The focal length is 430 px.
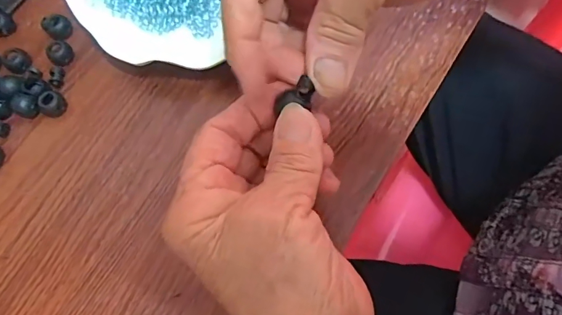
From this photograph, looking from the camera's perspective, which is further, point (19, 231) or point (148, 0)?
point (148, 0)

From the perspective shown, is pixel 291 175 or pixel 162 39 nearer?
pixel 291 175

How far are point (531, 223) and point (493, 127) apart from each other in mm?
115

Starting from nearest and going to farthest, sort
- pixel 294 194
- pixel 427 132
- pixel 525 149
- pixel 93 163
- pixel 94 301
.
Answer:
1. pixel 294 194
2. pixel 94 301
3. pixel 93 163
4. pixel 525 149
5. pixel 427 132

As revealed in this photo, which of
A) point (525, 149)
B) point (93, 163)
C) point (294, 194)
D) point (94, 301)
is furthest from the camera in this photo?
point (525, 149)

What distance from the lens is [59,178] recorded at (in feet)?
0.868

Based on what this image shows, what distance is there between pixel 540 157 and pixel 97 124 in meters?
0.357

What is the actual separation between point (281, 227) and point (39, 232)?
0.575 ft

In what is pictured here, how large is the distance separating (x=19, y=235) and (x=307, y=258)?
19.3 cm

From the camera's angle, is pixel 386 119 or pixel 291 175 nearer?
pixel 291 175

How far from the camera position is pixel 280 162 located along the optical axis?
17.5cm

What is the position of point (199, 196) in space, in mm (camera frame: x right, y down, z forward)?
(-30, 15, 164)

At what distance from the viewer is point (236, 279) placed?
0.148 meters

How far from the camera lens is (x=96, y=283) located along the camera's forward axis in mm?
240

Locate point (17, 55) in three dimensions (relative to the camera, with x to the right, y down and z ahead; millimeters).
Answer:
(-173, -68, 286)

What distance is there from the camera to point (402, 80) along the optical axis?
0.277 m

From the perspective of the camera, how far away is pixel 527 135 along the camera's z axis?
38.1 centimetres

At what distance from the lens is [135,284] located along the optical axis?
24.1 cm

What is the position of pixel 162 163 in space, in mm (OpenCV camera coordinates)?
(-72, 4, 266)

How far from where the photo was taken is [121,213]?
0.256m

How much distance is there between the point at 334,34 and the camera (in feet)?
0.586

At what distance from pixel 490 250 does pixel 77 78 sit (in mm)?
322

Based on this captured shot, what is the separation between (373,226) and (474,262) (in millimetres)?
154
